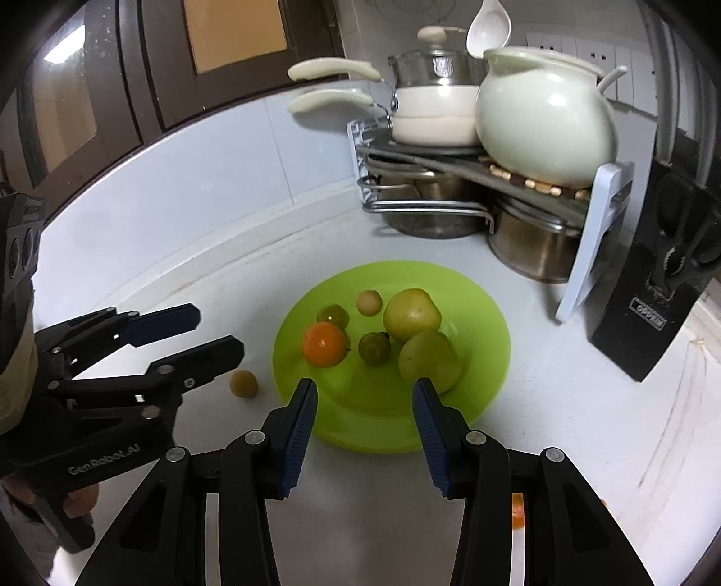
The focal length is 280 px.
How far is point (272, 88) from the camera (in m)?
0.357
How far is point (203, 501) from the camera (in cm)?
5.8
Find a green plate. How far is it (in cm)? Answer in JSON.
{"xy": [364, 404], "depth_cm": 21.9}
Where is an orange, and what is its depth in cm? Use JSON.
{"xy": [324, 341], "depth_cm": 23.2}
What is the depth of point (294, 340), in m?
0.267
